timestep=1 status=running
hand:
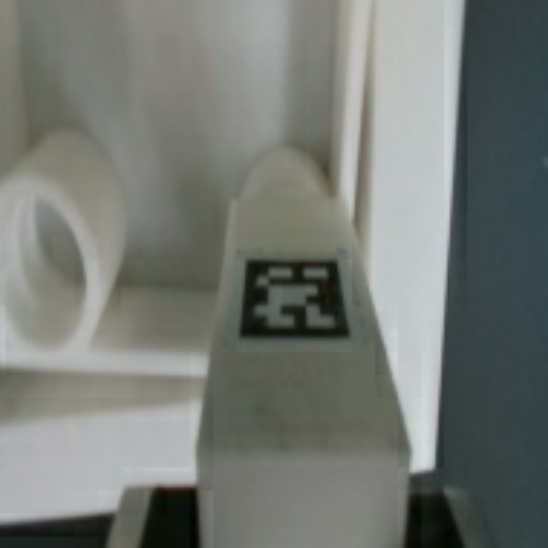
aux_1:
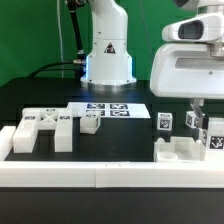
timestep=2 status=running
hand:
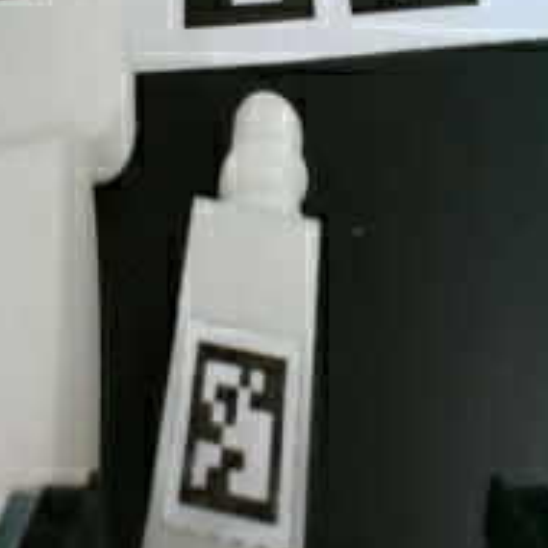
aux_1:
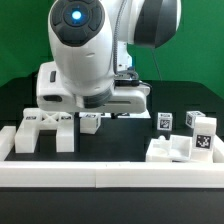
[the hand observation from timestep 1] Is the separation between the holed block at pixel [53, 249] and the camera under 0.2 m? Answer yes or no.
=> yes
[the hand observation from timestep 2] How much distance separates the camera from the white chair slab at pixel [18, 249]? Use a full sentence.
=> The camera is separated from the white chair slab at pixel [18, 249] by 0.109 m.
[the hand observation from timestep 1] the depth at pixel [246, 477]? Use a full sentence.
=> Relative to the camera, pixel [246, 477] sits at a depth of 0.065 m.
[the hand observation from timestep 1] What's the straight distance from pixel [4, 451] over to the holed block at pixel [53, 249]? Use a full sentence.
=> Pixel [4, 451] and the holed block at pixel [53, 249] are 0.039 m apart.
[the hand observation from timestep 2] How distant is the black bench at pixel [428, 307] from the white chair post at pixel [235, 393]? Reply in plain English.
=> Straight-line distance, the white chair post at pixel [235, 393] to the black bench at pixel [428, 307]: 0.068 m.
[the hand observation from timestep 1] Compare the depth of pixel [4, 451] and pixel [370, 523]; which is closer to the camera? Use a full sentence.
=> Pixel [4, 451] and pixel [370, 523] differ in depth, and the closer of them is pixel [370, 523].
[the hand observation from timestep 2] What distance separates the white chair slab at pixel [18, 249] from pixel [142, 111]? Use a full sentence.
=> The 3D distance between the white chair slab at pixel [18, 249] and pixel [142, 111] comes to 0.055 m.
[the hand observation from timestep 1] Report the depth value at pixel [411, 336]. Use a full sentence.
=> Judging by eye, pixel [411, 336] is 0.131 m from the camera.
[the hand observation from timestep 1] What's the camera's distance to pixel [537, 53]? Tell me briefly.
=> The photo places pixel [537, 53] at a depth of 0.143 m.
